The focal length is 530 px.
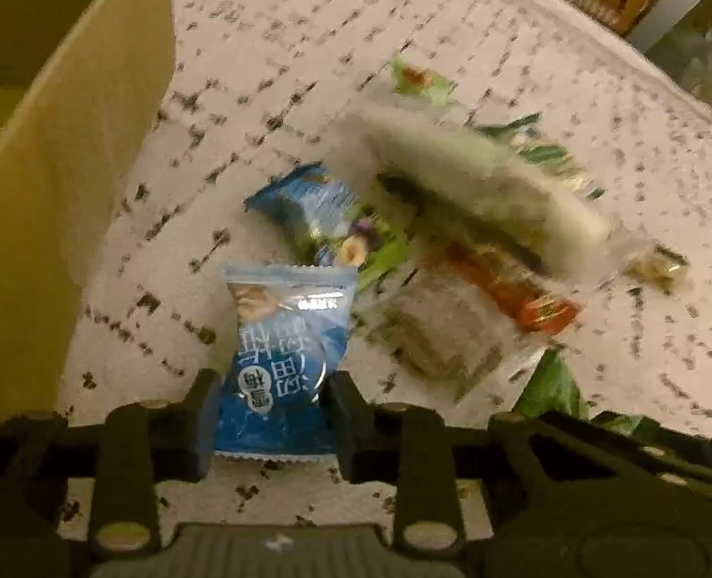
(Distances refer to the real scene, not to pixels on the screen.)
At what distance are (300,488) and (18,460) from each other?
0.361ft

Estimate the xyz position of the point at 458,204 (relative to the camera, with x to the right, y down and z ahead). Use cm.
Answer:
(4.3, -3.5, 21.3)

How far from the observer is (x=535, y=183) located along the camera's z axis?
7.61 inches

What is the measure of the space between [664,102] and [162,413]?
0.553 meters

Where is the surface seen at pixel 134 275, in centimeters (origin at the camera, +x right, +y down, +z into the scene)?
(-8.6, -0.5, 19.1)

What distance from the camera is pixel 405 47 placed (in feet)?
1.124

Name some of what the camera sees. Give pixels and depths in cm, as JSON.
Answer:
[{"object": "blue snack packet", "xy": [285, 359], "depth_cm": 15.5}, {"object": "open cardboard box", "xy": [57, 126], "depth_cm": 11.1}]

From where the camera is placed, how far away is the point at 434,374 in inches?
7.82

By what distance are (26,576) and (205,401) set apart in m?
0.066

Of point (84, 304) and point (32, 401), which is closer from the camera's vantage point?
point (32, 401)

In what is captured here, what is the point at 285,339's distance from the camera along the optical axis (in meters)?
0.158

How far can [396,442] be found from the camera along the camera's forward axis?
10.2 cm

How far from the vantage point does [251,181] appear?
0.235 meters

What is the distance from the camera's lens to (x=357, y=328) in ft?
0.686

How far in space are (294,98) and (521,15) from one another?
0.997ft

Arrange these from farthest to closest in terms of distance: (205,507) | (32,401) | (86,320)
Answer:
(86,320) > (205,507) > (32,401)

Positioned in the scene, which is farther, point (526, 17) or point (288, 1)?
point (526, 17)

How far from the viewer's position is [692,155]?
41.0 cm
